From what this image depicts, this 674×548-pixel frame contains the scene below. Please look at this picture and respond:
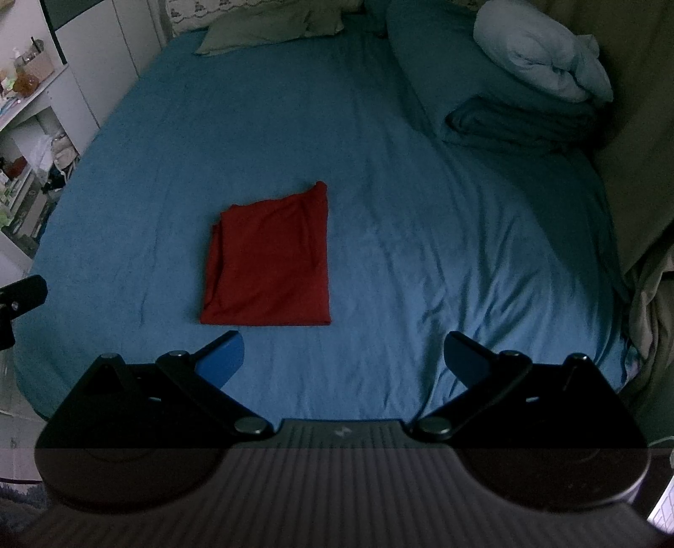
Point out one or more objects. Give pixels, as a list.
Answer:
- red garment [269,261]

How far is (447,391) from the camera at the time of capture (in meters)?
0.499
